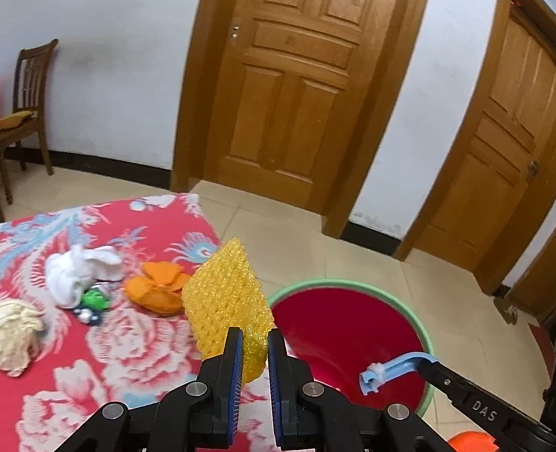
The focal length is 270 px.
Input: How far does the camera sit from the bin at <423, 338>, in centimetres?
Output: ~30.9 cm.
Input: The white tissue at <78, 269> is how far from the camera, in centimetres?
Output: ~19.9 cm.
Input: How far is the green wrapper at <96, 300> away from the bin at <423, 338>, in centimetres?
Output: ~38.9 cm.
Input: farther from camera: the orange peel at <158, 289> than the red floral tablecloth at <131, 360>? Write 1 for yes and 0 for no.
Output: 1
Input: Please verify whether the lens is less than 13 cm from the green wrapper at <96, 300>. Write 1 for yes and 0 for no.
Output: 0
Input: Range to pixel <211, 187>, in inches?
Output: ~63.4 in.
